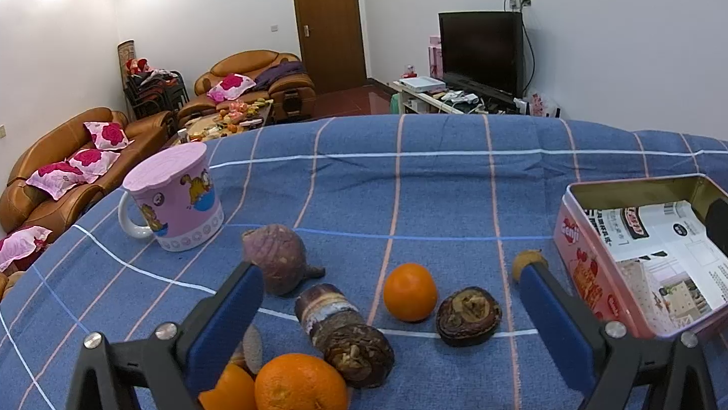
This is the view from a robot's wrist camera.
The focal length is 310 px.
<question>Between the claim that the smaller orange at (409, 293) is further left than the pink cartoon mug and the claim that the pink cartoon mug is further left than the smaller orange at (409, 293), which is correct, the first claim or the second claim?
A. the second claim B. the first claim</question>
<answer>A.</answer>
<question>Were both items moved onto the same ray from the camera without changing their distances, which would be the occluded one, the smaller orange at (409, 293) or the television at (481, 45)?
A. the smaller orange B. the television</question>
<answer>B.</answer>
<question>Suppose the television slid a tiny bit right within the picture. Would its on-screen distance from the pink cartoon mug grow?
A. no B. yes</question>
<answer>B.</answer>
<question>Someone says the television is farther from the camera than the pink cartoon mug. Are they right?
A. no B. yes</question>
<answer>B.</answer>
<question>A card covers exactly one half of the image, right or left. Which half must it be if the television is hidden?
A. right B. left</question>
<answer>A.</answer>
